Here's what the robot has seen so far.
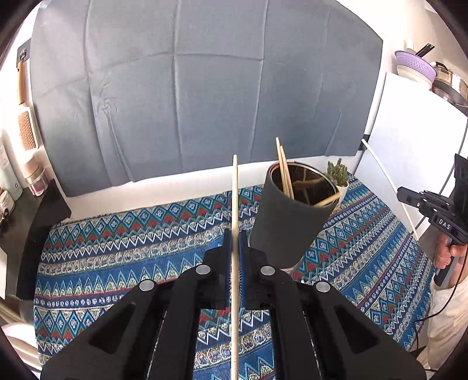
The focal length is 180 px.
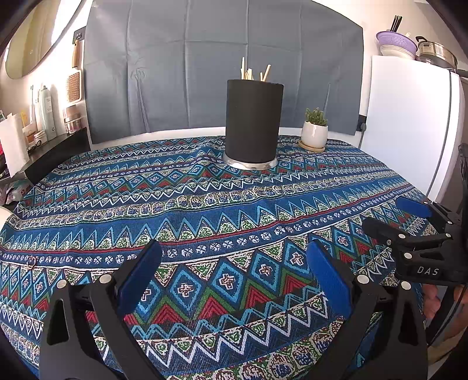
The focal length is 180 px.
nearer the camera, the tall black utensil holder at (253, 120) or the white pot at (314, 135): The tall black utensil holder.
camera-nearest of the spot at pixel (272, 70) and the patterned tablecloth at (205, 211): The patterned tablecloth at (205, 211).
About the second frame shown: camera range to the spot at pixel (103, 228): 183 mm.
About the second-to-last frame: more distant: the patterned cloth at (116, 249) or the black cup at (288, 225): The patterned cloth.
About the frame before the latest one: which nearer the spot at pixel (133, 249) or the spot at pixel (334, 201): The spot at pixel (334, 201).
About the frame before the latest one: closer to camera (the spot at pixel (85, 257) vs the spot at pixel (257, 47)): The spot at pixel (85, 257).
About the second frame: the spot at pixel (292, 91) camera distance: 578 mm.
